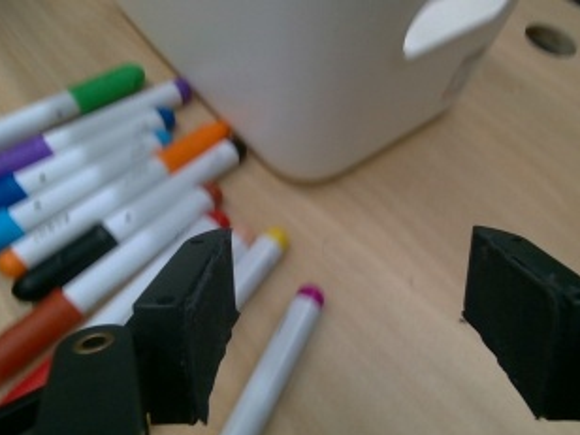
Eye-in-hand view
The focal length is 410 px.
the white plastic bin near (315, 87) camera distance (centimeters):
17.2
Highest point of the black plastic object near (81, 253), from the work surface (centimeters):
1.6
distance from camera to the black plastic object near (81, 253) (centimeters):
18.9
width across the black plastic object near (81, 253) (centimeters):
1.4
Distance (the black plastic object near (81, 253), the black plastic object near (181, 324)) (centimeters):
13.3
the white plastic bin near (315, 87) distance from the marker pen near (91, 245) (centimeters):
12.6
